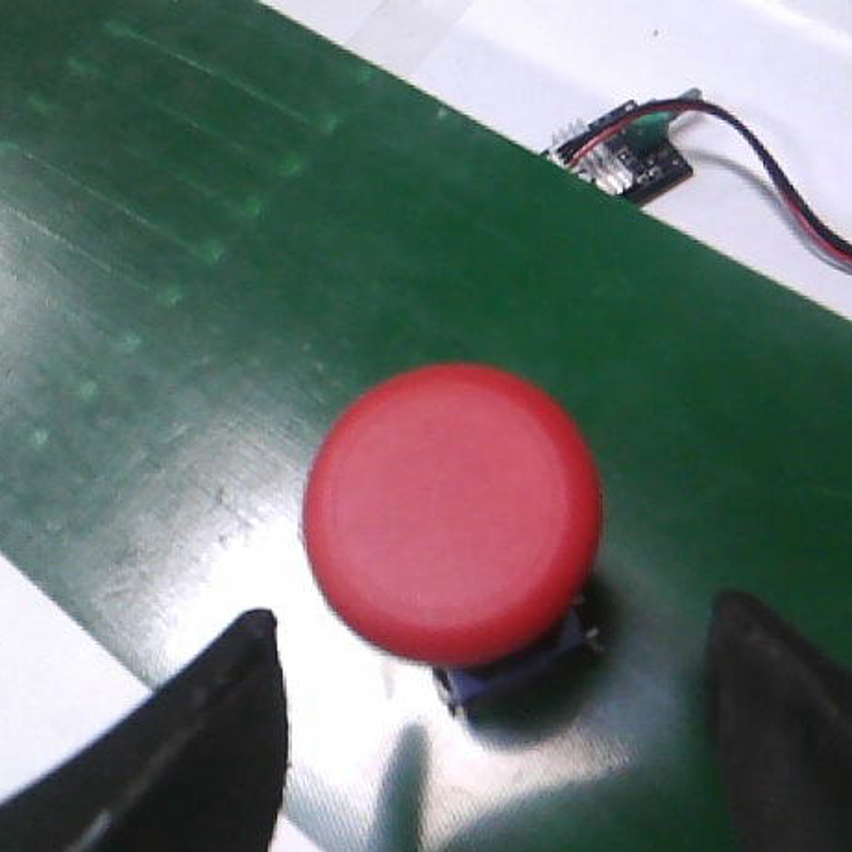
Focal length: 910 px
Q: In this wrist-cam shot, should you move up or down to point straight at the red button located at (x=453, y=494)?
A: up
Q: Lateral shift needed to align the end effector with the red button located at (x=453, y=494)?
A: left: 0.7 cm
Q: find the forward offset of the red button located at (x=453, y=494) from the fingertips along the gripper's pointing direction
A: 0.9 cm
